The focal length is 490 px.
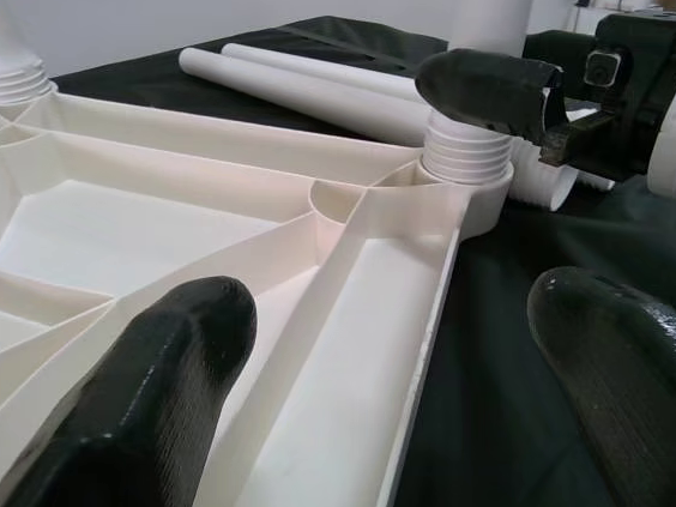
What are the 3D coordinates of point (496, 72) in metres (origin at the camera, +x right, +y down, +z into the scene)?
(0.060, -0.068, 0.183)

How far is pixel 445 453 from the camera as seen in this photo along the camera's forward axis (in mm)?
178

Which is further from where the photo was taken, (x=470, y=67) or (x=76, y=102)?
(x=76, y=102)

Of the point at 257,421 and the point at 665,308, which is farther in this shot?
the point at 257,421

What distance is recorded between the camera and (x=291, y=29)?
2.362 ft

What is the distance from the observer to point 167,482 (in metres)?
0.063

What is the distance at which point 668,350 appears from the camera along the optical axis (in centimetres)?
6.5

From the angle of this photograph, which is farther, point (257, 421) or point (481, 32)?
point (481, 32)

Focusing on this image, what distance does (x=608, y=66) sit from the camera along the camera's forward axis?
0.610 feet

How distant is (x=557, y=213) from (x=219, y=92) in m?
0.318

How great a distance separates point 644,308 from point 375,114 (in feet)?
1.028

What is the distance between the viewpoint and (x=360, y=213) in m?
0.254

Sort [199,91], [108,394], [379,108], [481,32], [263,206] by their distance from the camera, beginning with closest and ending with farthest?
[108,394], [481,32], [263,206], [379,108], [199,91]

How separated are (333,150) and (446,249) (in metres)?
0.099

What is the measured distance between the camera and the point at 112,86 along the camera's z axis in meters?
0.481

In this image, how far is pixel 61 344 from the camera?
0.169 m

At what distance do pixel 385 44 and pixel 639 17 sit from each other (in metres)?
0.517

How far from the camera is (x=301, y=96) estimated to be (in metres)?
0.398

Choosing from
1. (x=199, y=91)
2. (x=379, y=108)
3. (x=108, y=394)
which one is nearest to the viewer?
(x=108, y=394)

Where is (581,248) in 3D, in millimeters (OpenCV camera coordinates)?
(140, -3, 275)

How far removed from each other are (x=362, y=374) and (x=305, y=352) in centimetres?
2.5

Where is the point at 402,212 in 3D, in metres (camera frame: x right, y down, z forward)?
(0.035, -0.022, 0.262)

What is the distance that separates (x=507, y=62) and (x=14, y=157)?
27.7 centimetres
